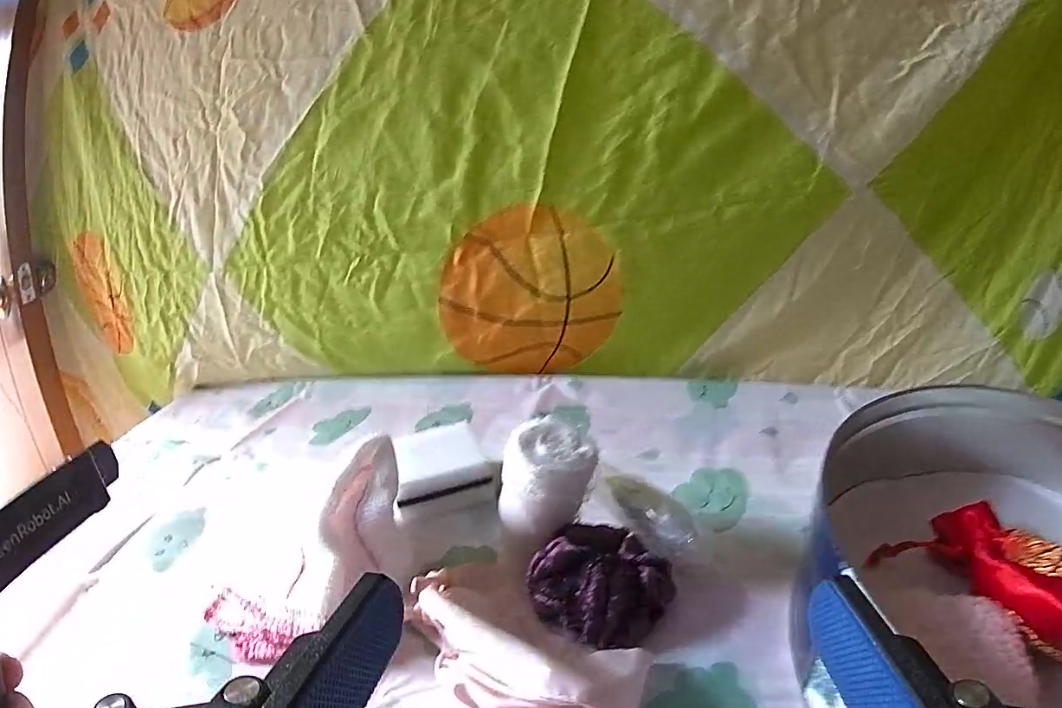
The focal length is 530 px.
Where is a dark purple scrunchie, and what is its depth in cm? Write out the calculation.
Position in the image: (603, 583)
Edges: (543, 548), (657, 623)
Span in pixels = √((657 - 543)² + (623 - 548)²) = 136 px
Actual span ≈ 5.7 cm
Distance = focal length × actual span / span in pixels = 530 × 5.7 / 136 = 22.2 cm
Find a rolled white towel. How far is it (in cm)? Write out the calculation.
Position in the image: (547, 479)
Edges: (501, 466), (583, 502)
Span in pixels = √((583 - 501)² + (502 - 466)²) = 90 px
Actual span ≈ 3.7 cm
Distance = focal length × actual span / span in pixels = 530 × 3.7 / 90 = 21.8 cm
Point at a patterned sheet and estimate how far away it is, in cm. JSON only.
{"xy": [599, 120], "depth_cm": 32.3}
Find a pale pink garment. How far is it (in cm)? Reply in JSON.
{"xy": [530, 679], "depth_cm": 16.5}
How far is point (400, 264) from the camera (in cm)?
39.1
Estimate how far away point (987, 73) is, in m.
0.26
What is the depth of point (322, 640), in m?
0.08
